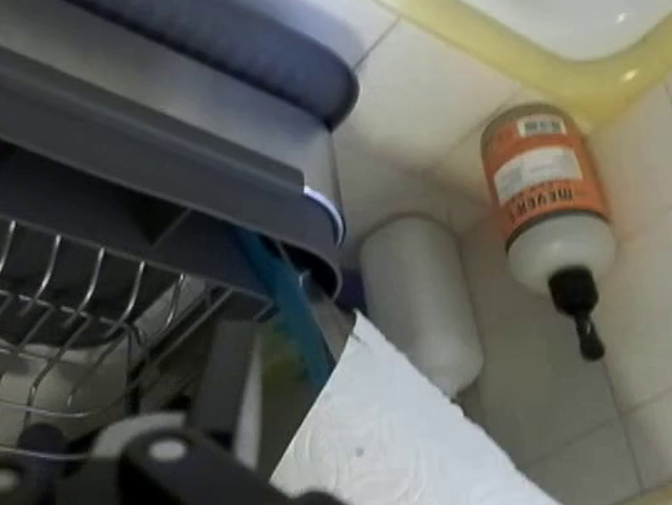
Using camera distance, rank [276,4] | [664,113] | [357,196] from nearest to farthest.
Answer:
[276,4], [664,113], [357,196]

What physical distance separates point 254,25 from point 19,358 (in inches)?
14.48

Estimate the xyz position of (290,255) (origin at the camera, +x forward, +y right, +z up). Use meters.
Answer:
(0.516, -0.025, -0.001)

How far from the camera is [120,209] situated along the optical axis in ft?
1.570

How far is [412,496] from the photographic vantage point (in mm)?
395

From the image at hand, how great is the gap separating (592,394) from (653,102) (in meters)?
0.198

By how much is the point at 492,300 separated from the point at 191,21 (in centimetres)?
31.7

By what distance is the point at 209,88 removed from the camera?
0.495m

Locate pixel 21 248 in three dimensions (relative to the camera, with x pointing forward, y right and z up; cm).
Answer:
(62.2, -20.7, 0.3)

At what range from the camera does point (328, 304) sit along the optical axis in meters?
0.519

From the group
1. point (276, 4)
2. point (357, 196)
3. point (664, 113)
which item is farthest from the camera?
point (357, 196)

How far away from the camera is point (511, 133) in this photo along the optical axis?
62.5 cm

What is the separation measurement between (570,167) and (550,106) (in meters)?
0.054

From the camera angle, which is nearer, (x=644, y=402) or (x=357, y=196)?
(x=644, y=402)

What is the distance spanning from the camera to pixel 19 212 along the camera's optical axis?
1.448 ft

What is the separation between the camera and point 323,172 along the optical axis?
527 millimetres

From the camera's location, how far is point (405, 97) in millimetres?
623

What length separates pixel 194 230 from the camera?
1.657ft

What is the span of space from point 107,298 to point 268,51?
0.247m

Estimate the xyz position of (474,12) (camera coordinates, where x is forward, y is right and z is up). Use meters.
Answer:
(0.588, 0.086, 0.149)

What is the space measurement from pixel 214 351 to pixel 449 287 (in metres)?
0.565

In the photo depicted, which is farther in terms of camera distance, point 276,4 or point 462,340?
point 462,340
